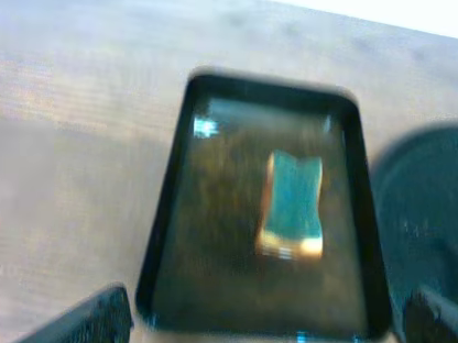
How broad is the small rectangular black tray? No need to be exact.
191 millimeters
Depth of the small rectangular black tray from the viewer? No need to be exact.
288 millimeters
